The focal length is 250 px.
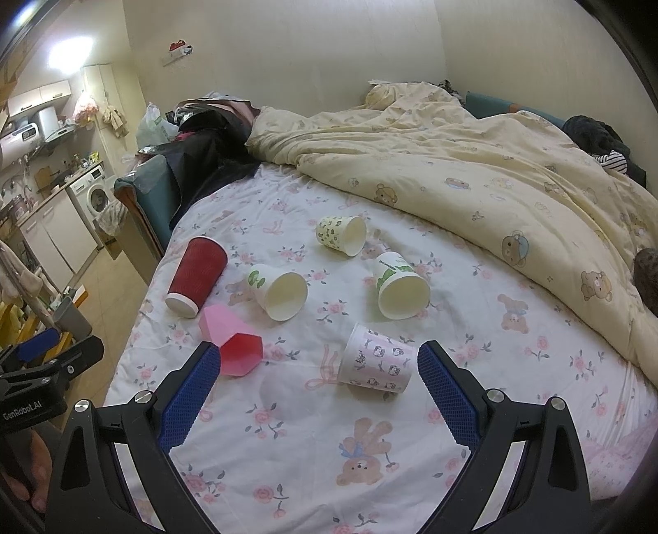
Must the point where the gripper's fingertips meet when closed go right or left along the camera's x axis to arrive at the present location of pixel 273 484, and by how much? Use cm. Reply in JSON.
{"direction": "left", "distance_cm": 4.7}

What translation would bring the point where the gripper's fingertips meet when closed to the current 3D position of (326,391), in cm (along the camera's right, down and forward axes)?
(0.7, 9.9, 13.8)

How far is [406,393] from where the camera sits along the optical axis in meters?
0.246

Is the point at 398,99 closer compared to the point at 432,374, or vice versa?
the point at 432,374

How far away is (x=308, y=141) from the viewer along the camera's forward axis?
725 millimetres

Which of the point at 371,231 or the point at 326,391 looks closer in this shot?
the point at 326,391

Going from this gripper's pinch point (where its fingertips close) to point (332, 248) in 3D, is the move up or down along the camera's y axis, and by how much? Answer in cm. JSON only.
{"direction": "up", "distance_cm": 8.3}

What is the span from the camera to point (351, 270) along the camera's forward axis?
16.35 inches

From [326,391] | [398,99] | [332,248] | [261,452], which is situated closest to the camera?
[261,452]

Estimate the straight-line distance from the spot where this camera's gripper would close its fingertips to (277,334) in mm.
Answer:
223

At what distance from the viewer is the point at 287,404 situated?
0.862 ft

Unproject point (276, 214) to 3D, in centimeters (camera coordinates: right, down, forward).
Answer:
(-9.8, -13.8, 57.9)

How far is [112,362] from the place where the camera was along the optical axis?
884 mm

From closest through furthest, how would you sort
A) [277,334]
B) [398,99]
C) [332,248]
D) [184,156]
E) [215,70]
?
[277,334], [332,248], [184,156], [398,99], [215,70]

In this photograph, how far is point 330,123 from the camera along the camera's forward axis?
108.9cm

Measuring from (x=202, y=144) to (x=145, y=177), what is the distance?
0.392 metres

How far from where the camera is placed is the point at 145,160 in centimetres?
67.6

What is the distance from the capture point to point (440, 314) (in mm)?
314

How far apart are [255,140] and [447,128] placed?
77.6 centimetres

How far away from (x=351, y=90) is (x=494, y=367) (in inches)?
64.60

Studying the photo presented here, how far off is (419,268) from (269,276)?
227mm

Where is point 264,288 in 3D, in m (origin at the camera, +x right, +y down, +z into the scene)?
(-0.071, 0.020, 0.325)

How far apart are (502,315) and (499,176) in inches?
14.59

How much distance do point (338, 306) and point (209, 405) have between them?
0.738 ft

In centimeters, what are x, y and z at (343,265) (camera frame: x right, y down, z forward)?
(4.1, -1.3, 42.8)

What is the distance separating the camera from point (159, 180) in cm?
54.1

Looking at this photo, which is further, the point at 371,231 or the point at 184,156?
the point at 184,156
